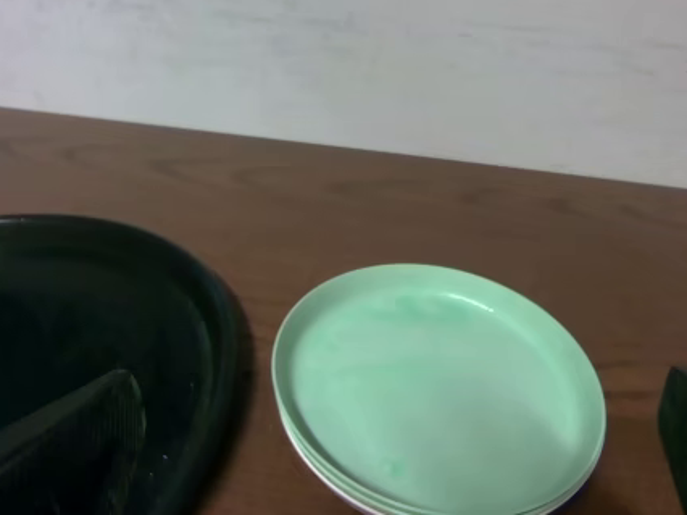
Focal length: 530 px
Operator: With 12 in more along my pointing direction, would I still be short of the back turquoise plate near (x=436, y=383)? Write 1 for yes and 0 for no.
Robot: 0
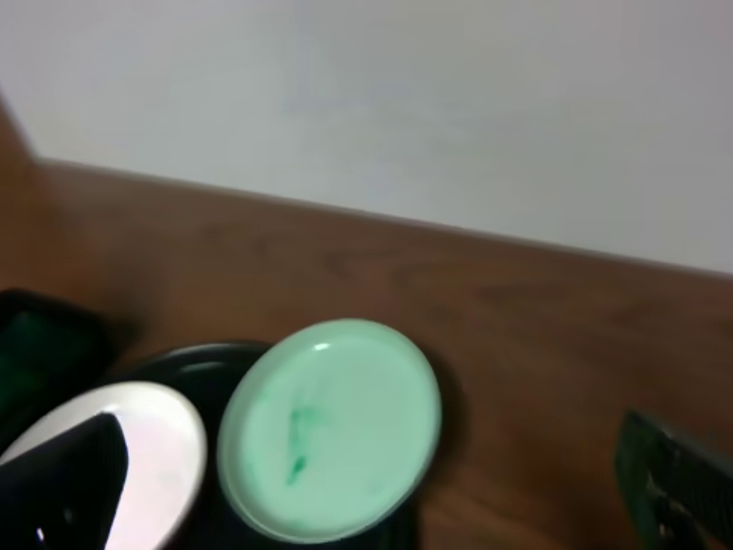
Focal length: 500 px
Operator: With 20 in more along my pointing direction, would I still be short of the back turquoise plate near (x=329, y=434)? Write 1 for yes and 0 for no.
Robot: 0
